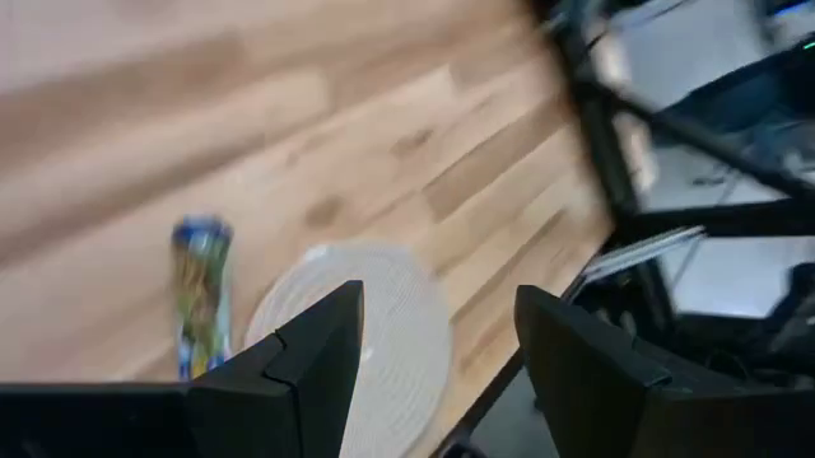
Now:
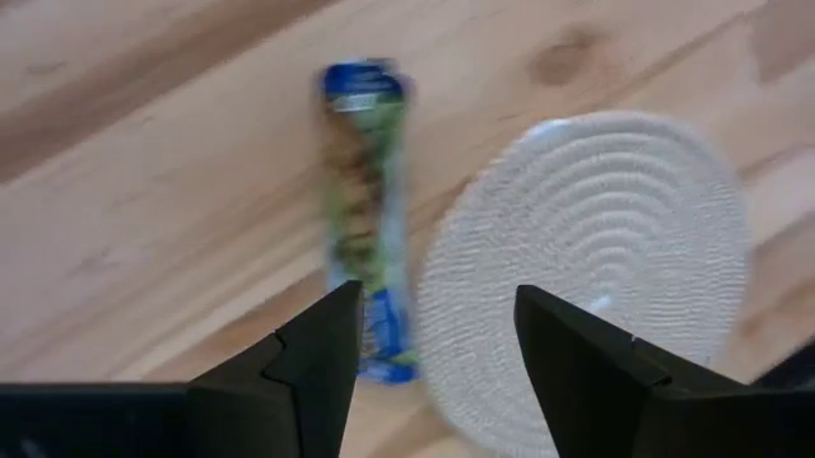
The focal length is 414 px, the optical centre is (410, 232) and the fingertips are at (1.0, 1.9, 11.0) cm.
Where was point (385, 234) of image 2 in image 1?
[218, 322]
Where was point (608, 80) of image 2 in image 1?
[348, 224]
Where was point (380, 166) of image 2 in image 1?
[214, 279]
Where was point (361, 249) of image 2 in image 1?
[202, 332]
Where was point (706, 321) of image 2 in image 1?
[436, 362]
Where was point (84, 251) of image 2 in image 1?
out of view
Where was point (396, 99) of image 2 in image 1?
[224, 239]
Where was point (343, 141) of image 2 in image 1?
[189, 266]
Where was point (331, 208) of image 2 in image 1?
[181, 308]
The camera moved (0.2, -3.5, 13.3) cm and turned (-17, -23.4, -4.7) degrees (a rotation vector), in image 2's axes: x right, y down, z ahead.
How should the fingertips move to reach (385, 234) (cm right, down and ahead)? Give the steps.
Same point in image 1: (218, 322)
Lens distortion: small
Without the rotation = (218, 322) rotated by (17, 23.4, 4.7) degrees = (400, 186)
Parallax in y = 186 - 234 = -48 px
Pixels from centre = 186 - 232 = -46 px
Depth = (focal length * move down - pixels from centre * move ahead) / parallax = (414 * (-3.5) - (-46) * 13.3) / (-48) = (-1449 - (-611.8)) / (-48) = -837.2 / (-48) = 17.4 cm
Right of the camera = (x - centre x) * depth / focal length = (385 - 410) * 17.4 / 414 = -1.1 cm
Down from the camera = (y - centre y) * depth / focal length = (234 - 232) * 17.4 / 414 = 0.1 cm
From the fingertips = (right, down, depth) - fingertips = (-1.1, 0.1, 17.4) - (1.0, 1.9, 11.0) = (-2.1, -1.8, 6.4) cm
Would the fingertips close on that exact spot? no
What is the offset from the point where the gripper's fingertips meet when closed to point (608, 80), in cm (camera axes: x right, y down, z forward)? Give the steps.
Same point in image 1: (348, 224)
Lens distortion: small
Without the rotation = (348, 224) rotated by (17, 23.4, 4.7) degrees = (529, 95)
Parallax in x = 529 - 608 = -79 px
Pixels from centre = 529 - 410 = 119 px
Depth = (focal length * move right - pixels from centre * move ahead) / parallax = (414 * 0.2 - 119 * 13.3) / (-79) = (82.8 - 1582.7) / (-79) = -1499.9 / (-79) = 19.0 cm
Right of the camera = (x - centre x) * depth / focal length = (608 - 410) * 19.0 / 414 = 9.1 cm
Down from the camera = (y - centre y) * depth / focal length = (80 - 232) * 19.0 / 414 = -7.0 cm
From the fingertips = (right, down, depth) - fingertips = (9.1, -7.0, 19.0) - (1.0, 1.9, 11.0) = (8.1, -8.9, 8.0) cm
Would the fingertips close on that exact spot? no
